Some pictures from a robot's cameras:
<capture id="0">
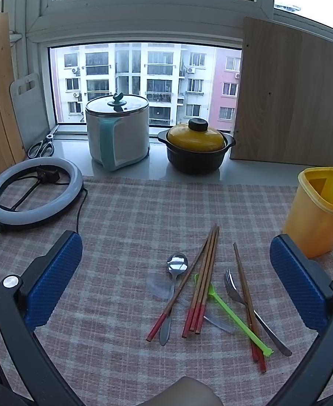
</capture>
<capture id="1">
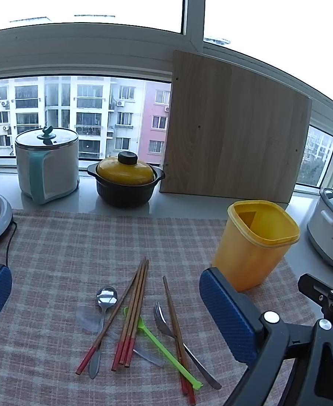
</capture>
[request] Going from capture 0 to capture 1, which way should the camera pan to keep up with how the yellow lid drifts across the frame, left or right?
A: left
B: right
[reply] A: left
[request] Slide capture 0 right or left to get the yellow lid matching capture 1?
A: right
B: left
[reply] B: left
